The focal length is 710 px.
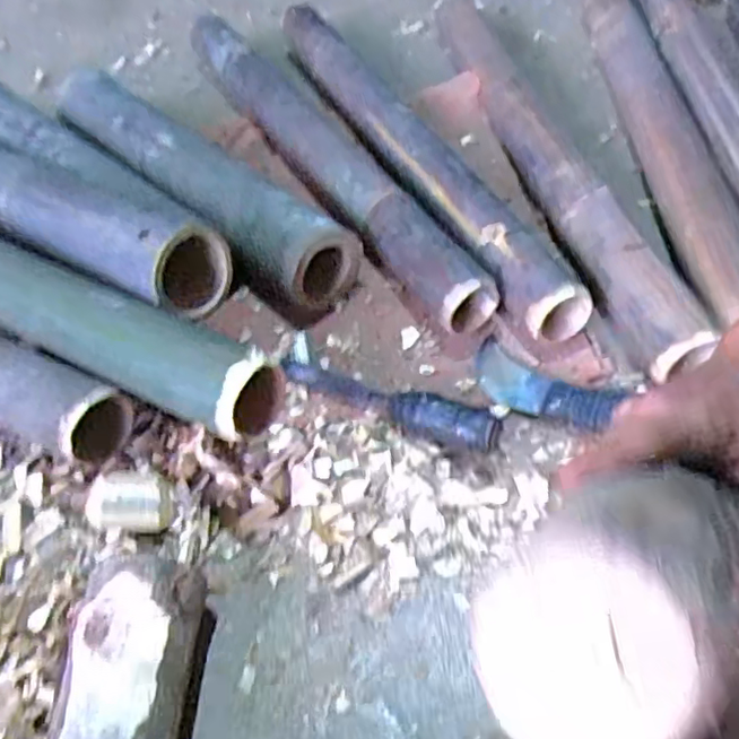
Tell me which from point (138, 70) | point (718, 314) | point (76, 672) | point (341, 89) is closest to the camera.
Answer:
point (76, 672)

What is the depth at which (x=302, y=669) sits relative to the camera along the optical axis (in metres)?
0.462

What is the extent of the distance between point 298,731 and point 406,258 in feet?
1.219

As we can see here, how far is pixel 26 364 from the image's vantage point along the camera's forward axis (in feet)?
1.736

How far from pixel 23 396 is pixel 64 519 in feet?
0.306

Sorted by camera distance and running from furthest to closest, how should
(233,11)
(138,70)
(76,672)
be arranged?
(233,11) → (138,70) → (76,672)

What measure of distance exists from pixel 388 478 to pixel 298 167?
1.240 feet

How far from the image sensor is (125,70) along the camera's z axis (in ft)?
3.459

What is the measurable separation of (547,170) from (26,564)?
1.802ft

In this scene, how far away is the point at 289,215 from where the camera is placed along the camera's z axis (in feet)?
2.046

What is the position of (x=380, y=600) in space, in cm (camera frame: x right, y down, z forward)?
(0.7, 15.6, 48.3)

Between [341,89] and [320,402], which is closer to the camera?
[320,402]

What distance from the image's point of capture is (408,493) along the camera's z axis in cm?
52.7

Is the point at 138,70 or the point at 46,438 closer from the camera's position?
the point at 46,438

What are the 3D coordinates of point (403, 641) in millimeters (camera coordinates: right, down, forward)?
(23, 178, 467)

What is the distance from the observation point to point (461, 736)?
0.431 metres

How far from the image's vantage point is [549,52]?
867 millimetres

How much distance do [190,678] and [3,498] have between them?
224 mm

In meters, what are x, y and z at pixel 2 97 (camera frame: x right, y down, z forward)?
(-0.422, -0.313, 0.823)

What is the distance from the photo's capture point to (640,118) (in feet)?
2.275

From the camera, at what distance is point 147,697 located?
1.313ft

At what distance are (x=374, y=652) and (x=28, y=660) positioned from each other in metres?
0.219

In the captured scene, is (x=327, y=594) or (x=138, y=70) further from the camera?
(x=138, y=70)
